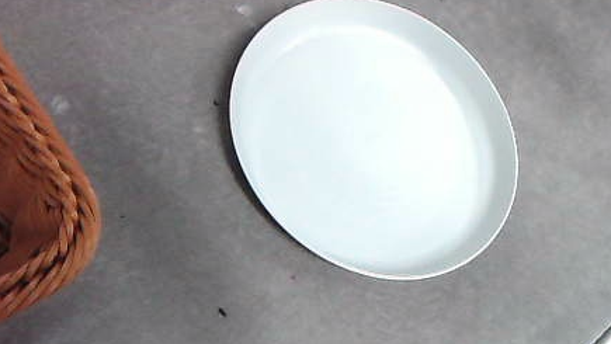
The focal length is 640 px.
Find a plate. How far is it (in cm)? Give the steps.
Location: (372, 135)
Edge pixels: (243, 51), (503, 225)
Size in the image = √((503 - 243)² + (225 - 51)²) = 313 px
Physical size ≈ 18.9 cm
Depth = focal length × physical size / size in the image = 640 × 18.9 / 313 = 38.6 cm
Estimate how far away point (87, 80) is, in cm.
34.4
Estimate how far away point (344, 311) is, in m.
0.362
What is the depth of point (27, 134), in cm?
26.2
